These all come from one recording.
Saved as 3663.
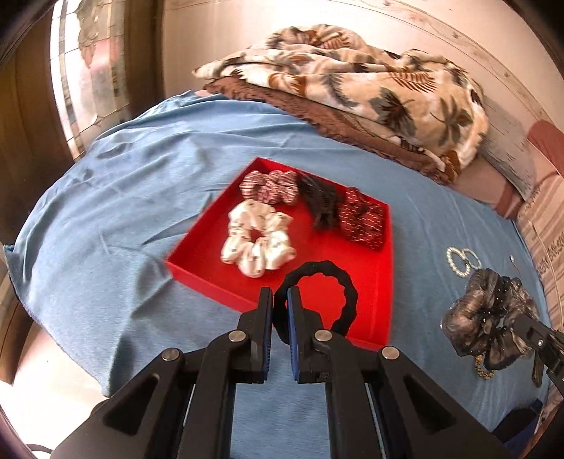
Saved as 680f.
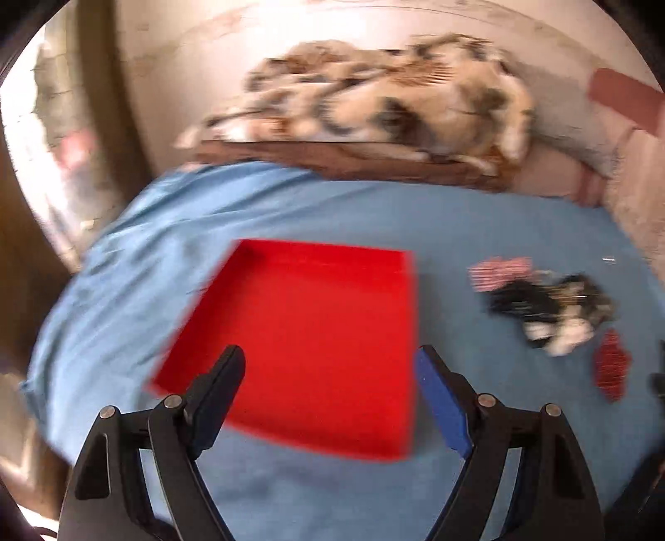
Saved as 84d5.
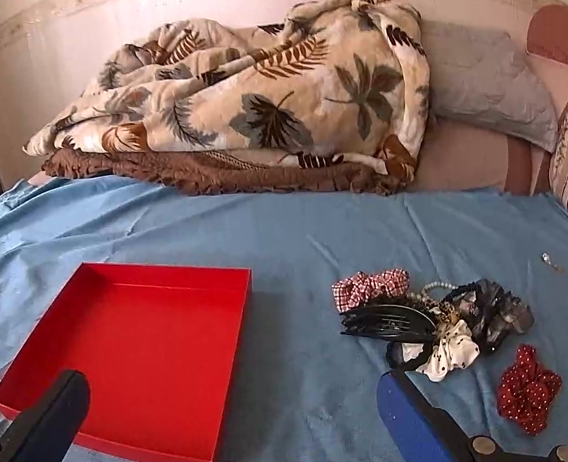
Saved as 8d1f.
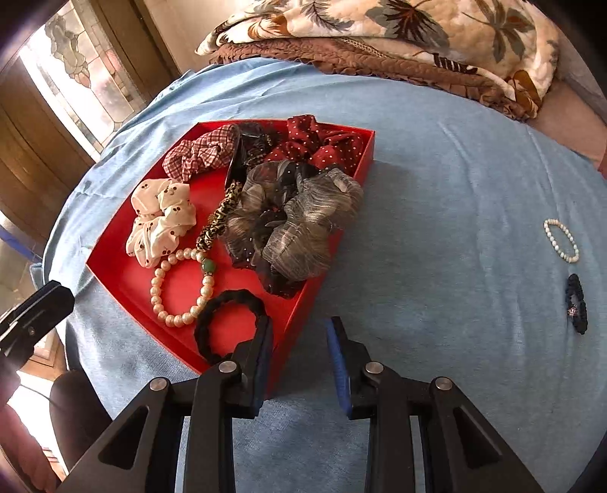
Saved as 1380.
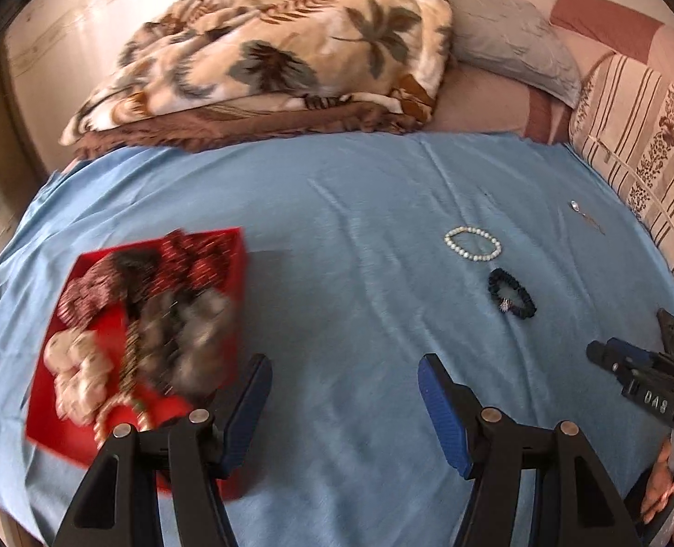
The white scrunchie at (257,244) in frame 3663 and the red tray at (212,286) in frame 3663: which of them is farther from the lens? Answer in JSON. {"estimate": "white scrunchie"}
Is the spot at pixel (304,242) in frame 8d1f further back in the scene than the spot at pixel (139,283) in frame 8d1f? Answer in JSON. {"estimate": false}
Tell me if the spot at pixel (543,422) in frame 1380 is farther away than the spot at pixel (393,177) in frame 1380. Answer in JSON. {"estimate": false}
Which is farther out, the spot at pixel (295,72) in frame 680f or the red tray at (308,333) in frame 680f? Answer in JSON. {"estimate": "spot at pixel (295,72) in frame 680f"}
